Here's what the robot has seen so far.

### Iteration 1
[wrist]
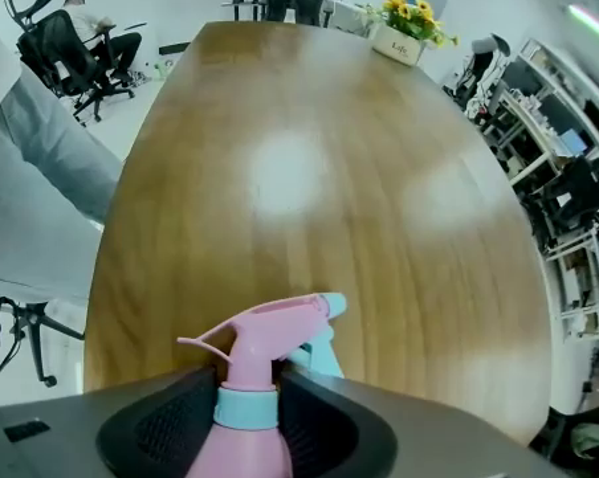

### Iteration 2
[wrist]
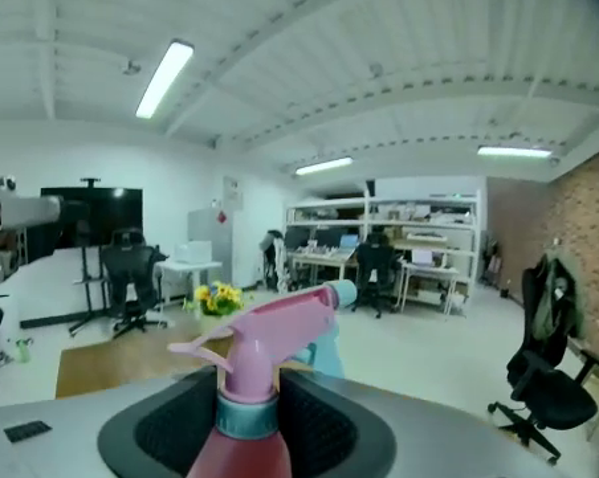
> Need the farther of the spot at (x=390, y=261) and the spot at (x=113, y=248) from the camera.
the spot at (x=390, y=261)
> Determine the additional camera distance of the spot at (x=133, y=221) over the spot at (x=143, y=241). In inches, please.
16.0 inches
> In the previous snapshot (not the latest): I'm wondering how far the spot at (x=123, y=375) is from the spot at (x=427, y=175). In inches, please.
12.7 inches
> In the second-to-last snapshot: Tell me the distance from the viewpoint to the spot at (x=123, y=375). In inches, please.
2.9 inches
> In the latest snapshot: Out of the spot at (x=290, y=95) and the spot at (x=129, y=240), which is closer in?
the spot at (x=129, y=240)
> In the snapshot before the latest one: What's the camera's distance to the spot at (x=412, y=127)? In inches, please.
10.2 inches
